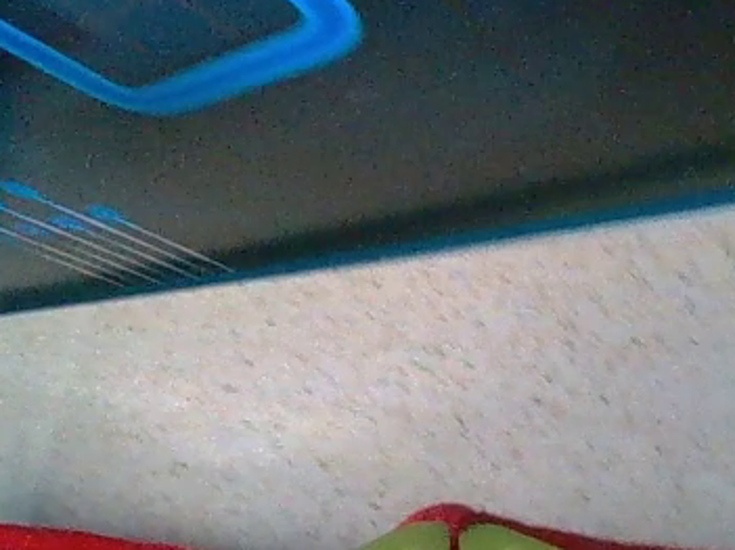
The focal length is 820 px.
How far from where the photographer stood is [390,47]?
0.27 metres

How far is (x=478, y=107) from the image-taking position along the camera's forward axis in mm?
300

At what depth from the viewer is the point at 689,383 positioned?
0.31 metres

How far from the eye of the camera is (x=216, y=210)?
43.2 cm

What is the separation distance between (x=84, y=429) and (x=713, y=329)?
1.357 feet

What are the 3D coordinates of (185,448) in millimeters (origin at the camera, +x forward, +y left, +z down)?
(489, 105, 101)

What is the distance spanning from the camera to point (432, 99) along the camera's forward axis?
300 millimetres

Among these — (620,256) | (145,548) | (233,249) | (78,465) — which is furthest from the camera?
(78,465)

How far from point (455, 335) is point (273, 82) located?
151 mm

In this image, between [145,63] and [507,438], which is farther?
[507,438]

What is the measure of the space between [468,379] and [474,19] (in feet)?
0.59

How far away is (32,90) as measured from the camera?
13.25 inches

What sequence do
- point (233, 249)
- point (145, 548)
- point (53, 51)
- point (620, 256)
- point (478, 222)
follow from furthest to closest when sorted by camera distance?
point (233, 249)
point (145, 548)
point (478, 222)
point (620, 256)
point (53, 51)

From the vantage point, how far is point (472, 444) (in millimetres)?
364

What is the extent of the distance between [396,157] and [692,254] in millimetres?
129

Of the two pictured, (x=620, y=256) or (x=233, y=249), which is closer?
(x=620, y=256)

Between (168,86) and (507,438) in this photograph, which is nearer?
(168,86)

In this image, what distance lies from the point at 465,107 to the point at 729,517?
178mm

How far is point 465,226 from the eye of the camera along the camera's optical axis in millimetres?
402

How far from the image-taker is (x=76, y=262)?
1.830 ft

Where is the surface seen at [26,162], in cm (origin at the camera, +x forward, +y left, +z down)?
(40.6, 16.2, -5.4)

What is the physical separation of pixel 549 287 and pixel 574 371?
0.135ft

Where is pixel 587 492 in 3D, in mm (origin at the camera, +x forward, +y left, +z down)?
(323, -88, 87)
